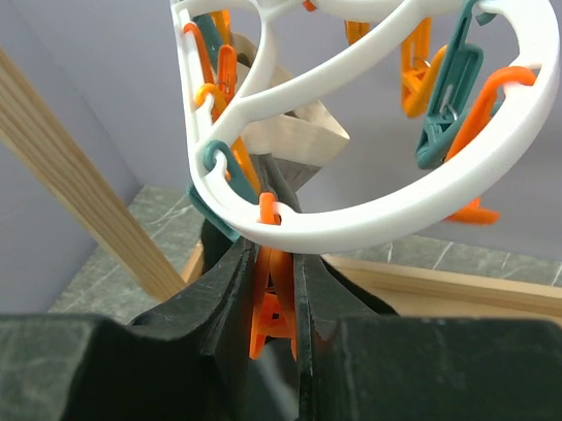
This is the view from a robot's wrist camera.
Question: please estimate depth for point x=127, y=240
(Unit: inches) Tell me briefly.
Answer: The estimated depth of point x=127, y=240 from the camera is 19.0 inches.

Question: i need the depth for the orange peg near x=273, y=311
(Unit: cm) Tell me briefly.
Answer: The camera is separated from the orange peg near x=273, y=311 by 14.3 centimetres.

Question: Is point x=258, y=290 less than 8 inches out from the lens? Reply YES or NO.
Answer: YES.

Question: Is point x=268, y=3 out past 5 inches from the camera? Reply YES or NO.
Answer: YES.

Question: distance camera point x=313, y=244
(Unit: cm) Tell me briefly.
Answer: The distance between the lens and point x=313, y=244 is 11.4 centimetres.

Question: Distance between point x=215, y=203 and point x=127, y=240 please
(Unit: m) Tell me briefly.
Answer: Going straight from point x=215, y=203 to point x=127, y=240 covers 0.385 metres.

